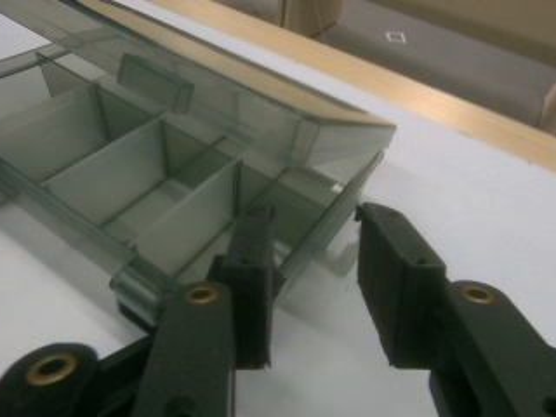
The depth of the dividers at x=138, y=186 is 198 mm.
The spot at x=534, y=205 is at a depth of 240 mm.
Between the spot at x=103, y=226 and the spot at x=445, y=178, the object deeper in the scene is the spot at x=445, y=178.
